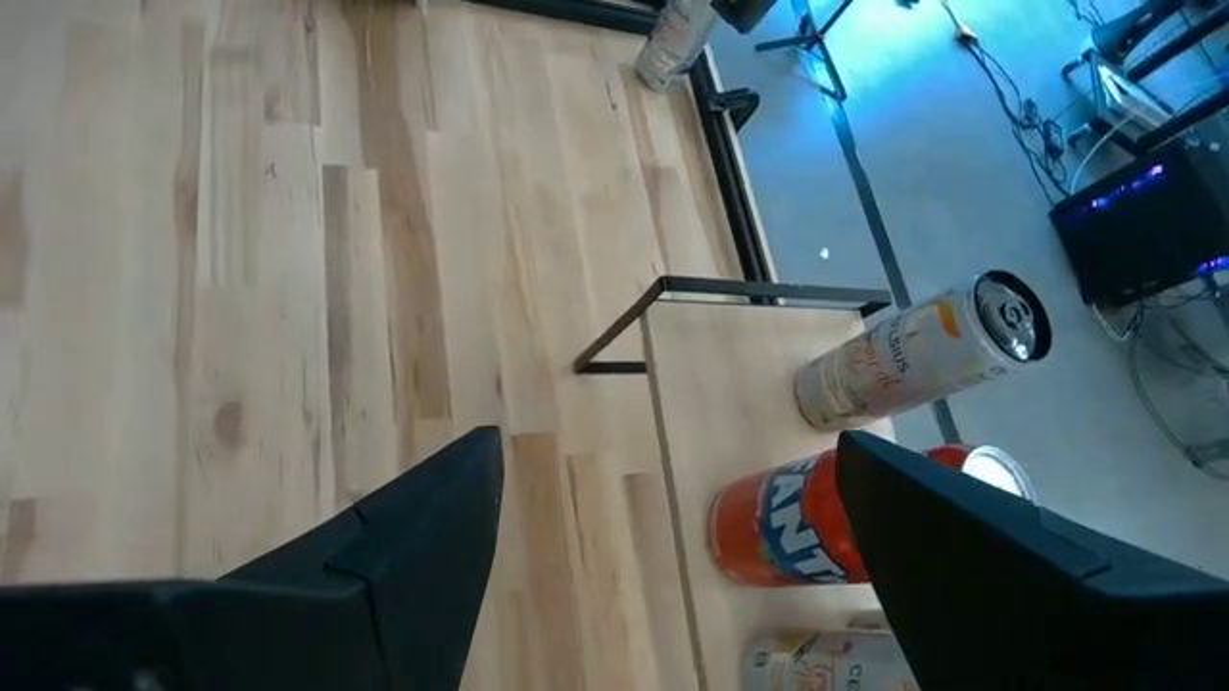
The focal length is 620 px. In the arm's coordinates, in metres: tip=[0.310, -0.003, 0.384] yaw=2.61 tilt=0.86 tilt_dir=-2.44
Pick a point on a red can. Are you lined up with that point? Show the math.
Red can: at (778, 524)
Going straight down, the gripper lands at: (443, 588)
Offset right in the picture ≈ 0.139 m
Offset up in the picture ≈ 0.022 m
Picture right, in the arm's axes = (cos(yaw), sin(yaw)) = (cos(2.61), sin(2.61)) = (-0.862, 0.507)
Picture up, in the arm's axes = (-sin(yaw), cos(yaw)) = (-0.507, -0.862)
Move = offset right * picture right + offset up * picture up = 0.139 * (-0.862, 0.507) + 0.022 * (-0.507, -0.862) = (-0.131, 0.052) m
Goal = tip + move = (0.310, -0.003) + (-0.131, 0.052) = (0.179, 0.049) m
Length of the move = sqrt((-0.131)^2 + 0.052^2) = 0.141 m
Lined up (within 0.02 m)? 0.141 >= 0.02, so no
